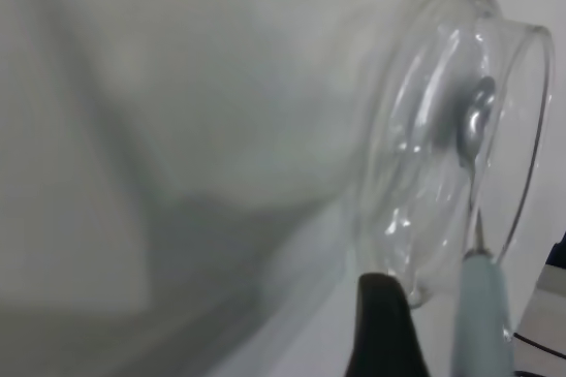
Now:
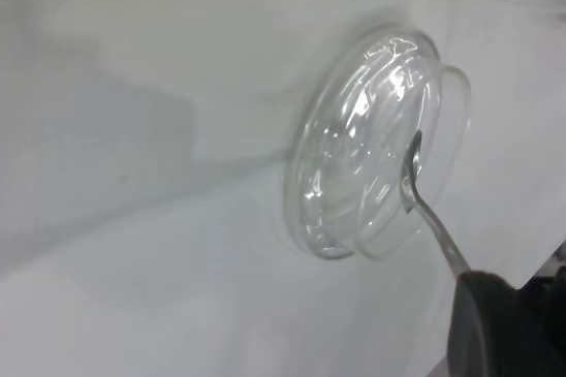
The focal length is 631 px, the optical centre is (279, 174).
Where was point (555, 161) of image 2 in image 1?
out of view
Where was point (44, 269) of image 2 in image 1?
out of view
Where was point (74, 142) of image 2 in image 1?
[110, 228]
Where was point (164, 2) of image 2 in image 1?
out of view
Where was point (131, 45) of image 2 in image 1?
[166, 58]
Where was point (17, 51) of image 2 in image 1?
out of view
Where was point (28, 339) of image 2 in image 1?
out of view
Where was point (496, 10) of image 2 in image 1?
out of view
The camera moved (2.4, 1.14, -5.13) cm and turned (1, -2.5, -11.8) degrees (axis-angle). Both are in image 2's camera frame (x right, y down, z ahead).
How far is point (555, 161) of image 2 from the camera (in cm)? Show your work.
In image 1: out of view, so can't triangulate
Estimated depth ≈ 49.5 cm
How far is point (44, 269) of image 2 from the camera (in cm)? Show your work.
In image 1: out of view, so can't triangulate
Estimated depth ≈ 14.5 cm
